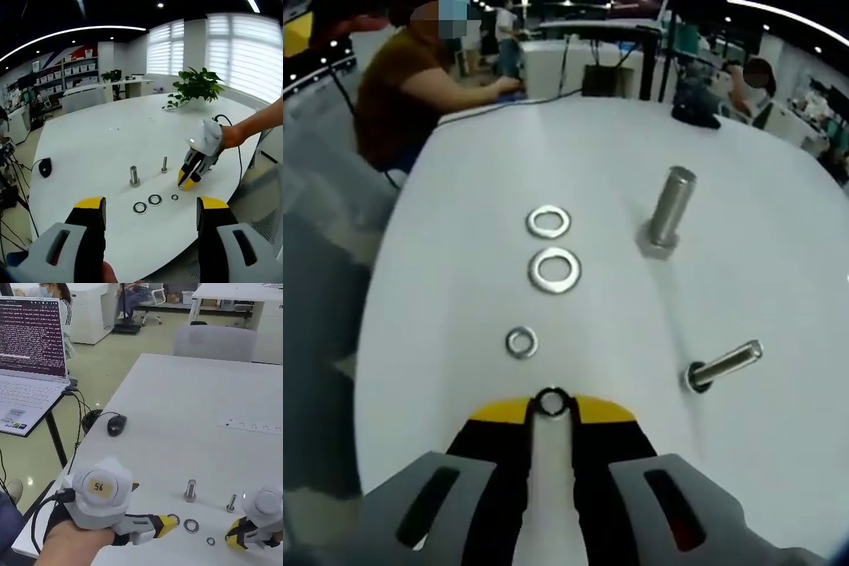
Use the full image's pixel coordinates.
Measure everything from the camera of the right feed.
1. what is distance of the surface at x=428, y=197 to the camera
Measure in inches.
8.6 in
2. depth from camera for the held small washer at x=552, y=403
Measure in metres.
0.125 m
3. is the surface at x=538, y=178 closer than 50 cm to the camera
yes
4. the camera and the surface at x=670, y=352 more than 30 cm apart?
no
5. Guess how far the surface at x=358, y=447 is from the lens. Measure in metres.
0.094 m
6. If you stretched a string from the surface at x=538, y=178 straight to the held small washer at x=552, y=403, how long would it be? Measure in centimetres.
19.8 cm
